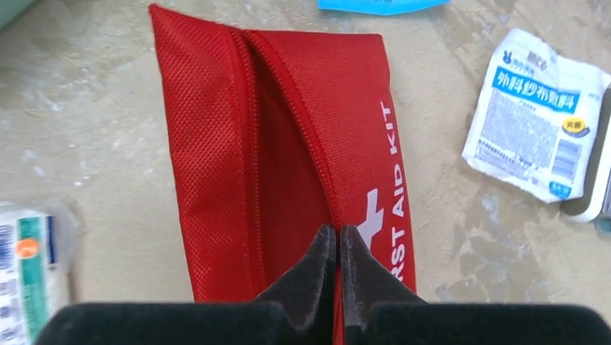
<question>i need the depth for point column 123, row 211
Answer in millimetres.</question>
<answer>238 millimetres</answer>
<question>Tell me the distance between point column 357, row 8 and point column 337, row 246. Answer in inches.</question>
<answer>7.9 inches</answer>
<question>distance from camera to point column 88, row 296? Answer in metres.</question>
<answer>0.228 metres</answer>
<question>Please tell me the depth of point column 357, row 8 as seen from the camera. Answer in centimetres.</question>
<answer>27.3 centimetres</answer>
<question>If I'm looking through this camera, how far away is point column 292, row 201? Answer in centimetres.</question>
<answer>14.9 centimetres</answer>
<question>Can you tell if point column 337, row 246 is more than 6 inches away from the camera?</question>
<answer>no</answer>
